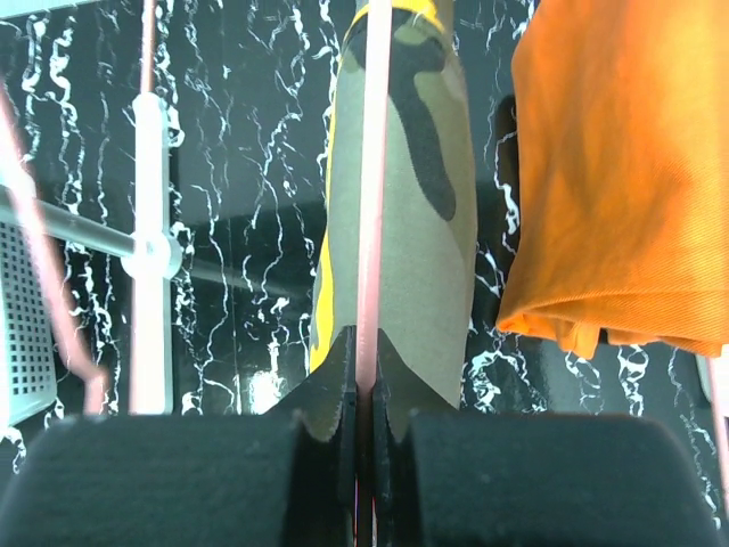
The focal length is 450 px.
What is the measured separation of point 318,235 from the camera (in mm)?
481

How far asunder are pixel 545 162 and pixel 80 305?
1.694ft

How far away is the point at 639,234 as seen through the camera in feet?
0.72

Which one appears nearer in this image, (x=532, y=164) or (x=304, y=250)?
(x=532, y=164)

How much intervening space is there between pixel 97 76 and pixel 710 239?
64.3 cm

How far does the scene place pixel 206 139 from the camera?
51.4cm

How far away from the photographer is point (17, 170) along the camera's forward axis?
1.746ft

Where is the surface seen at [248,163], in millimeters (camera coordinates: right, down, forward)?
(-136, -130, 504)

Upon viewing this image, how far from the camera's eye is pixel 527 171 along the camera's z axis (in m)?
0.43

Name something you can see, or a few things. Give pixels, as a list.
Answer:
- pink wire hanger (373, 171)

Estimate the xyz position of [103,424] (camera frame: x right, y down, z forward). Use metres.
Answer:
(-0.020, 0.011, 0.034)

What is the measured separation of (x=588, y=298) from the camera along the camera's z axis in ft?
0.83

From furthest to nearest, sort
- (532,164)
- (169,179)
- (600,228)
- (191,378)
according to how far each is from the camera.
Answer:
(169,179) → (191,378) → (532,164) → (600,228)

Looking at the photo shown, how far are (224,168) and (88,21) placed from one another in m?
0.28

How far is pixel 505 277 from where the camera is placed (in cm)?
45.0

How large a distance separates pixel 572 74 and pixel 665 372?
0.954ft

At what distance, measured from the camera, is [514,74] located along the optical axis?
43.8cm

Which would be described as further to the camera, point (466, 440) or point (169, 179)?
point (169, 179)
